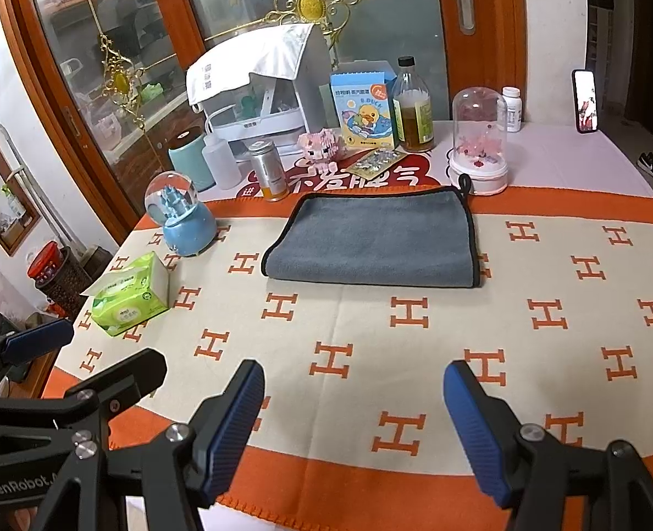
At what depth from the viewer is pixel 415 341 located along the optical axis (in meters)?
0.366

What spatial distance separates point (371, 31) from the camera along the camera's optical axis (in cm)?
65.3

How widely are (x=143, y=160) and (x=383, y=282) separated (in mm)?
1398

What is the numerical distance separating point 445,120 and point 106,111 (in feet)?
4.106

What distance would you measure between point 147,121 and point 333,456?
3.879ft

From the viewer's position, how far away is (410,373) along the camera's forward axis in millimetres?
342

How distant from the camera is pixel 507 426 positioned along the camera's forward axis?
0.079 metres

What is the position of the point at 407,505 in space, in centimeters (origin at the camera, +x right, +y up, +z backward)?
(7.0, -22.2, -24.7)

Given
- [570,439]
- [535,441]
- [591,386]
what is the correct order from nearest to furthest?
[535,441]
[570,439]
[591,386]

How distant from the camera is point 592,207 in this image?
431 mm

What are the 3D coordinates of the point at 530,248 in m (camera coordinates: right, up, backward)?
(0.285, 0.026, -0.411)

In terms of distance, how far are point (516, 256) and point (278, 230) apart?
1.238 ft

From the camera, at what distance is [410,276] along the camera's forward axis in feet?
1.344

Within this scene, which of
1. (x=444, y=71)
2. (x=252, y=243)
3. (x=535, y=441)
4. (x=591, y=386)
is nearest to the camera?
(x=535, y=441)

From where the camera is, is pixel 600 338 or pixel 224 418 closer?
pixel 224 418

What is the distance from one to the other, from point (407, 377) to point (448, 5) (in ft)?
2.461

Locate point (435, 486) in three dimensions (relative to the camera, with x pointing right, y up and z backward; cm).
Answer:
(9.8, -20.6, -25.3)

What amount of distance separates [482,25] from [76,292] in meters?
1.832

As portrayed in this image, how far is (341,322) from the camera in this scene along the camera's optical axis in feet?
1.348

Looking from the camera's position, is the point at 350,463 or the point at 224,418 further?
the point at 350,463

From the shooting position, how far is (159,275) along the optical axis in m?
0.519

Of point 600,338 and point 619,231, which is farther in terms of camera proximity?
point 619,231

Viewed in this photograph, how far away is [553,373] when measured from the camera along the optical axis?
0.289m
